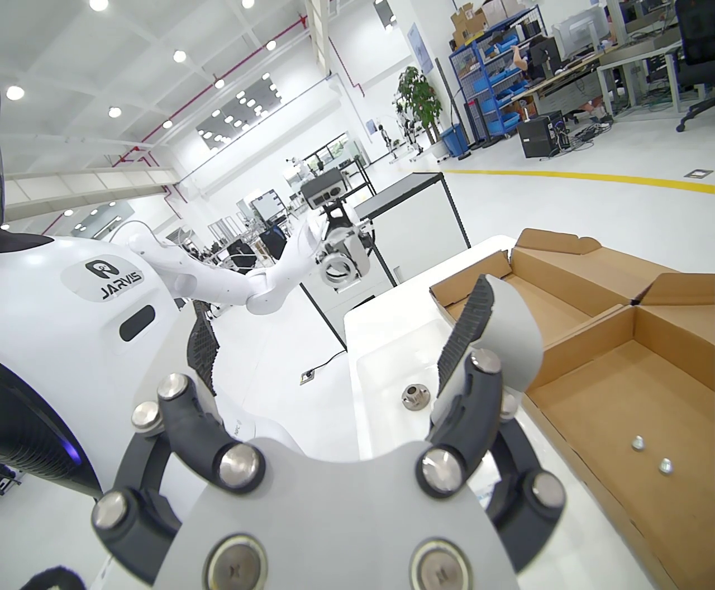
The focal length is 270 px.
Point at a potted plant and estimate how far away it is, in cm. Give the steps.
Pixel: (420, 97)
Edges: (412, 110), (436, 96)
Size in pixels = sqrt((436 - 412)^2 + (110 - 96)^2) = 28 px
Physical size ≈ 43.6 cm
Depth = focal length * physical size / size in pixels = 270 * 43.6 / 28 = 420.4 cm
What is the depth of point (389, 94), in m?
5.66
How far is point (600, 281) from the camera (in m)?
0.44
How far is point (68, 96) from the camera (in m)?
3.83
